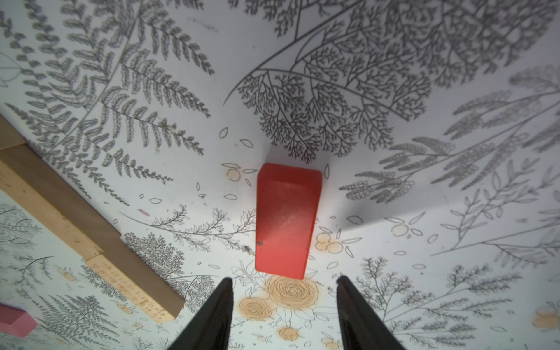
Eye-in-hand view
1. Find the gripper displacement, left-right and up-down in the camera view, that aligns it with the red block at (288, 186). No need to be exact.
I'd say 0 centimeters to the right and 4 centimeters up.
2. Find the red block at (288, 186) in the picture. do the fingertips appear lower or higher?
The fingertips are lower in the picture.
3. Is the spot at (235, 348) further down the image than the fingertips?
Yes.
